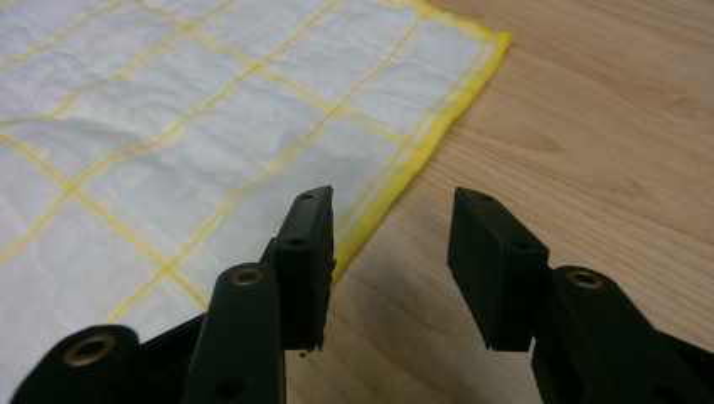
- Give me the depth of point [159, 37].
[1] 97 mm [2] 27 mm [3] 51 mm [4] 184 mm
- 4
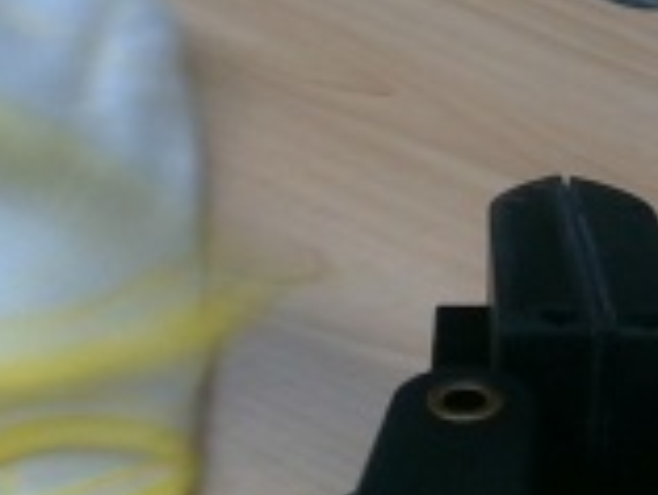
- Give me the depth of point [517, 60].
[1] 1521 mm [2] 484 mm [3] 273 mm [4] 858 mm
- 3
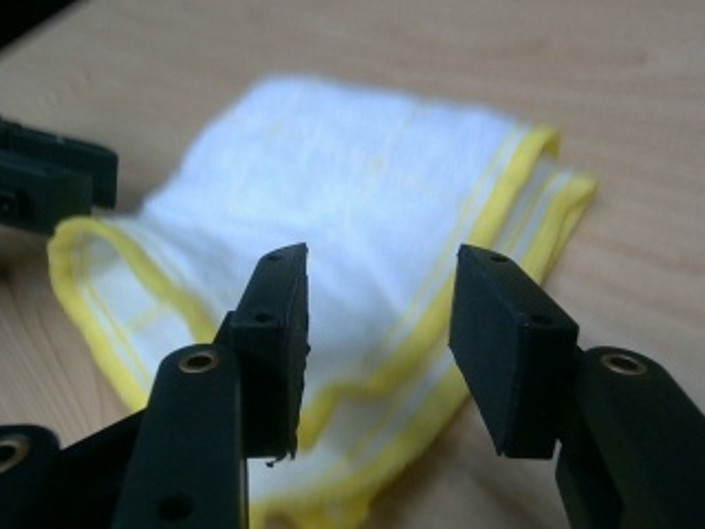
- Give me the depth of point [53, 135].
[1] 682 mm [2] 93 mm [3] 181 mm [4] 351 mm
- 3
